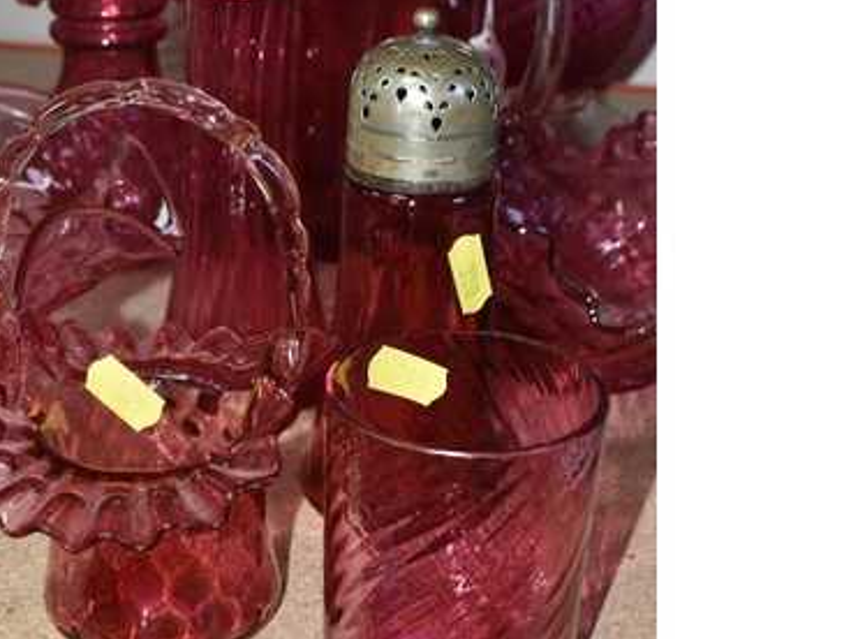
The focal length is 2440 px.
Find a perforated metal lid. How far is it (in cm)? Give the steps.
Pixel: (422, 112)
Edge pixels: (412, 188), (435, 10)
Span in pixels = √((435 - 412)² + (188 - 10)²) = 179 px
True span ≈ 5.0 cm
Distance = focal length × true span / span in pixels = 2440 × 5.0 / 179 = 68.2 cm
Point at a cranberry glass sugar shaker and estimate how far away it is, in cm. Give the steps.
Pixel: (417, 188)
Edge pixels: (405, 329), (433, 10)
Span in pixels = √((433 - 405)² + (329 - 10)²) = 320 px
True span ≈ 9.1 cm
Distance = focal length × true span / span in pixels = 2440 × 9.1 / 320 = 69.4 cm
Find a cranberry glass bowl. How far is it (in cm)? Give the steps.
Pixel: (581, 244)
Edge pixels: (560, 123), (611, 390)
Span in pixels = √((611 - 560)² + (390 - 123)²) = 272 px
True span ≈ 9.8 cm
Distance = focal length × true span / span in pixels = 2440 × 9.8 / 272 = 87.9 cm
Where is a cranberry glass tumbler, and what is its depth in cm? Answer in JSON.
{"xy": [456, 522], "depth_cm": 63.1}
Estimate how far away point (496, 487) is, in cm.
62.2
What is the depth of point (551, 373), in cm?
66.9
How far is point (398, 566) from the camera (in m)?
0.641
